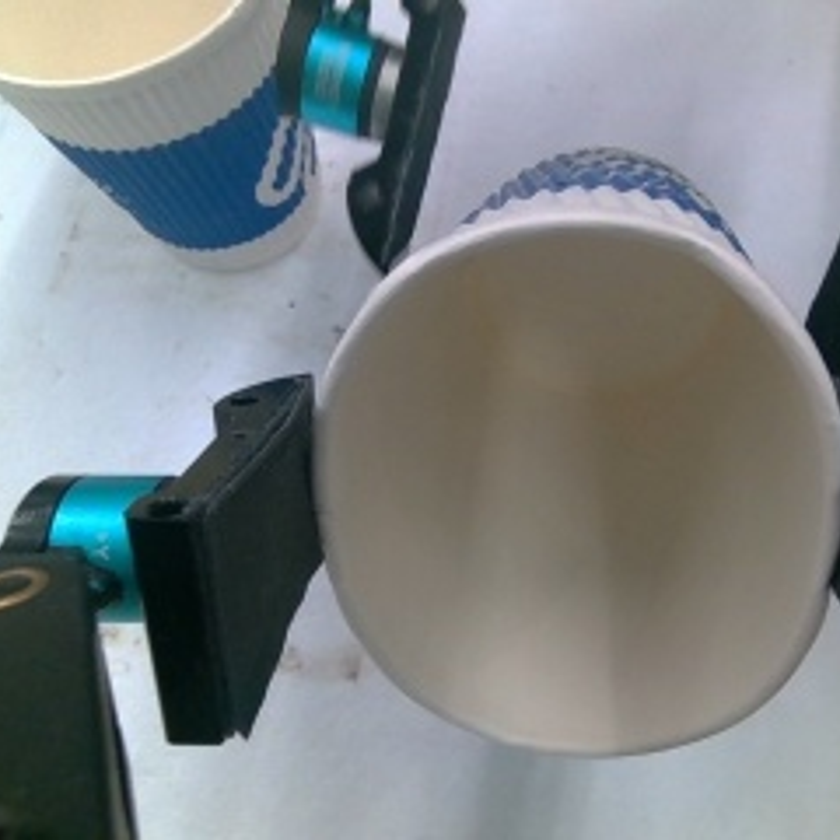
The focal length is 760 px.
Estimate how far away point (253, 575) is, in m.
0.079
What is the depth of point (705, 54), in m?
0.272
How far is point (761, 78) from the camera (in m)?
0.268
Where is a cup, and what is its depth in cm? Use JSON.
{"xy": [582, 446], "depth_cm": 13.3}
